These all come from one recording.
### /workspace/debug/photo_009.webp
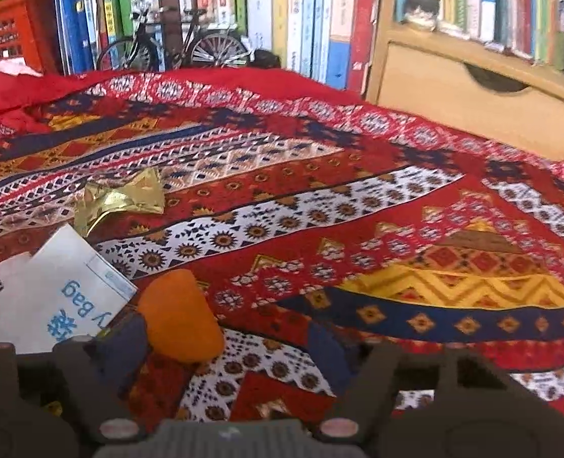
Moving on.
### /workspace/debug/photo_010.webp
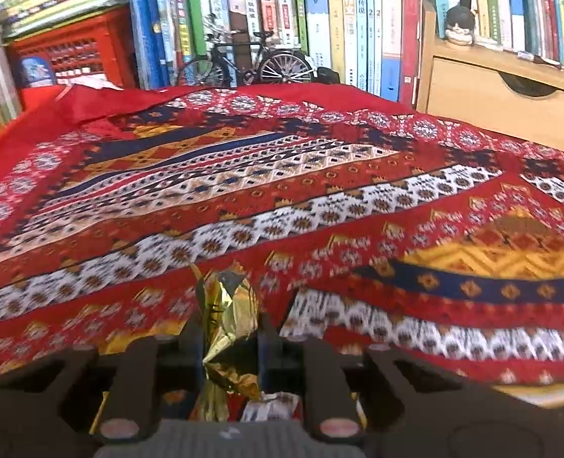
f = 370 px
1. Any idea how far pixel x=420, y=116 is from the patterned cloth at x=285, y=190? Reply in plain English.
About 190 mm.
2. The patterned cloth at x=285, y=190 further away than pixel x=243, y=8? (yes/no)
no
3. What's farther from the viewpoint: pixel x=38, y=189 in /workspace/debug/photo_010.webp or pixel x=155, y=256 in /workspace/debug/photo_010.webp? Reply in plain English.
Farther: pixel x=38, y=189 in /workspace/debug/photo_010.webp
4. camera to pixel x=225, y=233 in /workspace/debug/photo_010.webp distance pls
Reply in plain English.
It's 276 mm away.
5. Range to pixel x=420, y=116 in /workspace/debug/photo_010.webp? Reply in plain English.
Around 384 mm.
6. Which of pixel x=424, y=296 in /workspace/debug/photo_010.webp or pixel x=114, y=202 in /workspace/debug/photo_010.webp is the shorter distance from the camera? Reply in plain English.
Pixel x=424, y=296 in /workspace/debug/photo_010.webp is in front.
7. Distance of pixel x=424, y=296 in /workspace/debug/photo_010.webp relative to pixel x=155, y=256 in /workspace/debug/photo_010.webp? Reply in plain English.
Approximately 190 mm.
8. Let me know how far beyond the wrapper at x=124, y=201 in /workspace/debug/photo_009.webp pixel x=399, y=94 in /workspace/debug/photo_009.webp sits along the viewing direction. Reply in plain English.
My estimate is 112 mm.
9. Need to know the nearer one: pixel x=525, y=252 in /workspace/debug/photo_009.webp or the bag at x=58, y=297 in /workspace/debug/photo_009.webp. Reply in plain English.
The bag at x=58, y=297 in /workspace/debug/photo_009.webp is closer to the camera.
